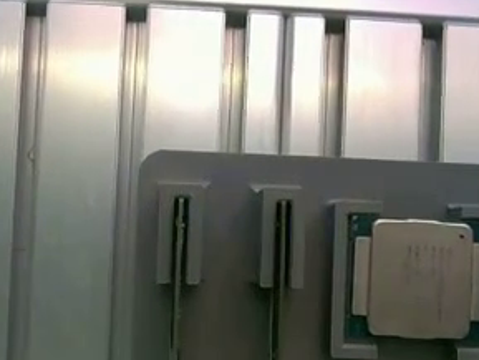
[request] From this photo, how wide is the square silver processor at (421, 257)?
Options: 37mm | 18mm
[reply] 37mm
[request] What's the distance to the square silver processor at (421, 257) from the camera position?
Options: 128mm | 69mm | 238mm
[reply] 238mm
